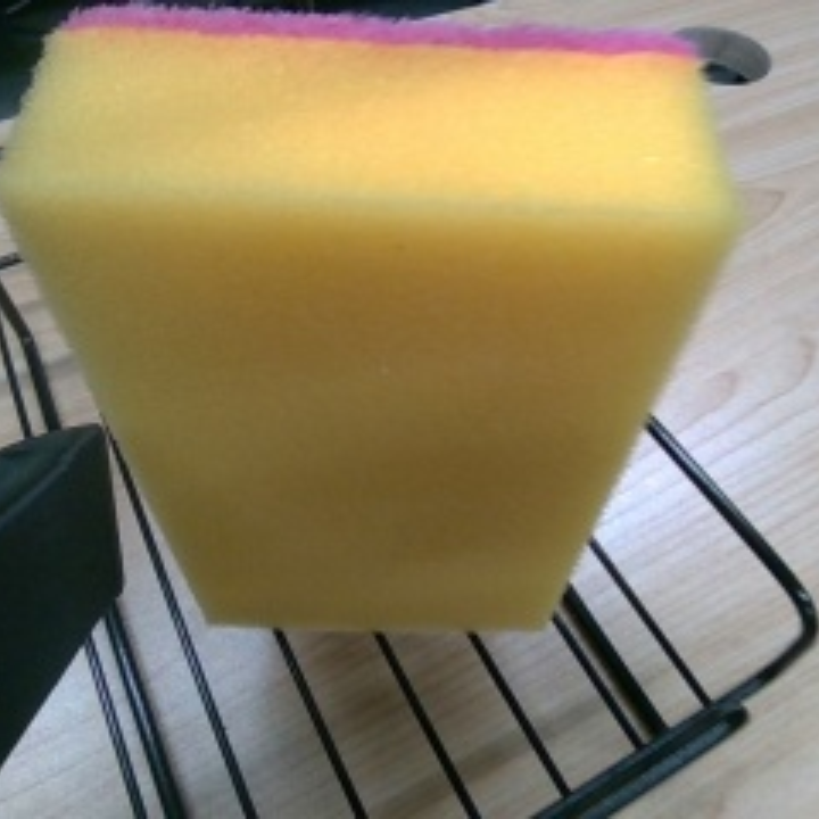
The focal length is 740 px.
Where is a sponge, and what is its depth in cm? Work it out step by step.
Location: (373, 325)
Edge pixels: (52, 311), (679, 342)
Size in the image = √((679 - 52)² + (342 - 311)²) = 628 px
Real size ≈ 6.7 cm
Distance from the camera = focal length × real size / size in the image = 740 × 6.7 / 628 = 7.9 cm
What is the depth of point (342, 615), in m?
0.142
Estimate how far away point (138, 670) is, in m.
0.180
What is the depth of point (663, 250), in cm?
7.0
